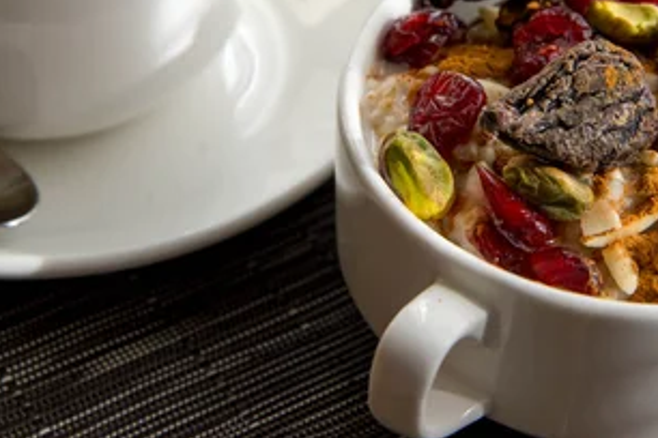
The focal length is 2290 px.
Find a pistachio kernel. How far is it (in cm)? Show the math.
Pixel: (418, 174)
Endpoints: (394, 132), (441, 213)
Span in pixels = sqrt((441 - 394)^2 + (213 - 132)^2) = 94 px
True span: about 1.7 cm
Depth = focal length * true span / span in pixels = 2290 * 1.7 / 94 = 41.4 cm
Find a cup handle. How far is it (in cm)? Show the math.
Pixel: (422, 366)
Endpoints: (409, 436), (444, 284)
Span in pixels = sqrt((444 - 409)^2 + (436 - 284)^2) = 156 px
True span: about 2.7 cm
Depth = focal length * true span / span in pixels = 2290 * 2.7 / 156 = 39.6 cm
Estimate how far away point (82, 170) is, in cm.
48.4
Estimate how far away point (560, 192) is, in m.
0.406
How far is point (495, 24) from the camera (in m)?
0.460
